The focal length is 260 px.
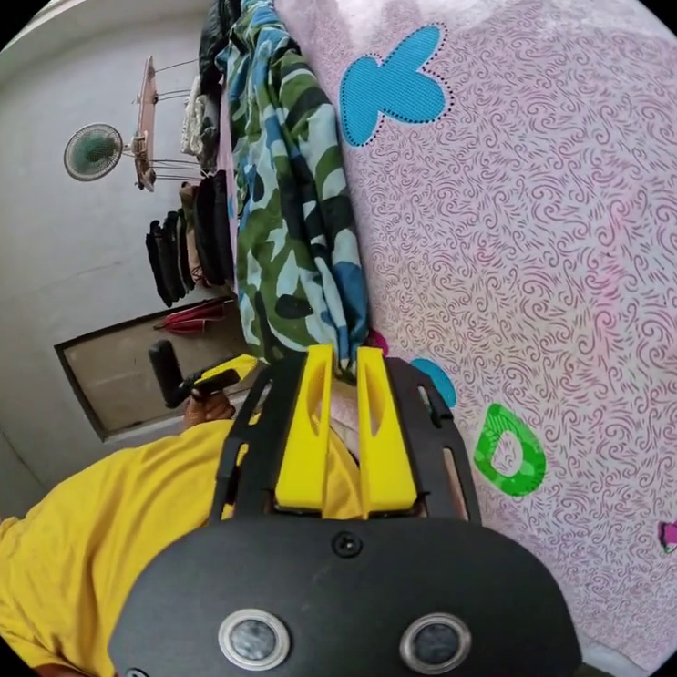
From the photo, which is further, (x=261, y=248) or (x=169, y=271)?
(x=169, y=271)

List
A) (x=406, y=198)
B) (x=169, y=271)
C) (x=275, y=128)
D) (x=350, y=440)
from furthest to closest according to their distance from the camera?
(x=169, y=271), (x=350, y=440), (x=275, y=128), (x=406, y=198)

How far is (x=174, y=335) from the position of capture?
1.644 metres

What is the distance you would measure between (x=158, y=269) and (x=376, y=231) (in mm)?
1322

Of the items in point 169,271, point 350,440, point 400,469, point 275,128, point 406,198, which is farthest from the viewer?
point 169,271

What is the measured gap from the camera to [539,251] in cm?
7.6

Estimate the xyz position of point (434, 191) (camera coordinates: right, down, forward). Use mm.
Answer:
(48, -73, 111)

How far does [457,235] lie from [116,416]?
7.848 ft

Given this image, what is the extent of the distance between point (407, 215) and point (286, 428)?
0.401 feet

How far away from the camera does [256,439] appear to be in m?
0.072

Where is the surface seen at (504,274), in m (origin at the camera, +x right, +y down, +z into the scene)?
(0.069, -0.027, 0.092)

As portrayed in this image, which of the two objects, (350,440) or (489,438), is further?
(350,440)

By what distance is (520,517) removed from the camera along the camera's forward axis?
8.7cm

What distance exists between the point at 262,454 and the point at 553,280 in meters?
0.115

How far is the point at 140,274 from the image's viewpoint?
1.335m

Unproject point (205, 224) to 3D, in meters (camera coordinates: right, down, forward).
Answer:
(-0.413, -0.356, 0.693)

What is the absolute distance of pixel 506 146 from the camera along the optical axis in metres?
0.074

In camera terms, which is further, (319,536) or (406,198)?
(406,198)

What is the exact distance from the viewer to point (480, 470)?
0.369ft

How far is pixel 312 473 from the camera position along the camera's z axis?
0.064 metres

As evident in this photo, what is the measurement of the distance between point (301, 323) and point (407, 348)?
4.33 inches

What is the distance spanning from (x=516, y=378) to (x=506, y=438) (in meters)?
0.030

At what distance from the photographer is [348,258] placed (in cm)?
15.8
